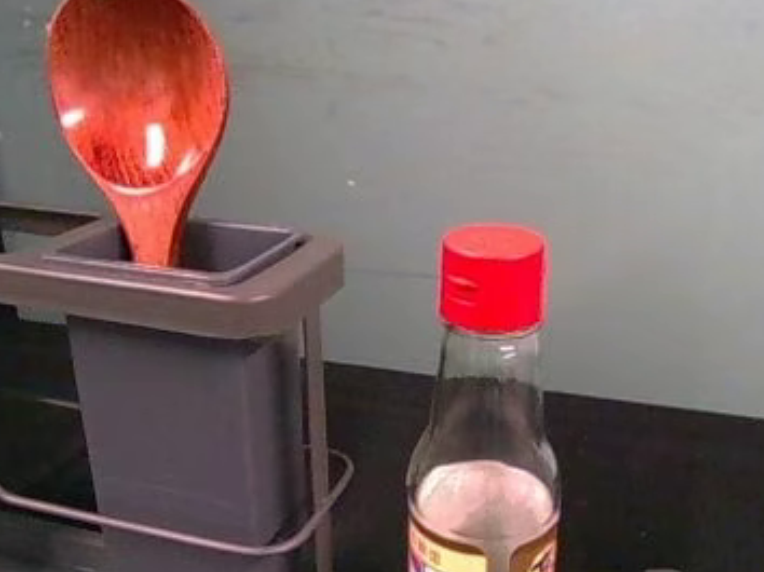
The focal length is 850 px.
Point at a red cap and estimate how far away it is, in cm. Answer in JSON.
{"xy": [493, 264], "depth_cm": 22.2}
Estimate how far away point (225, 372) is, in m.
0.234
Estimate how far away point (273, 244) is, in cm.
26.9
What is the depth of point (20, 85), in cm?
89.8
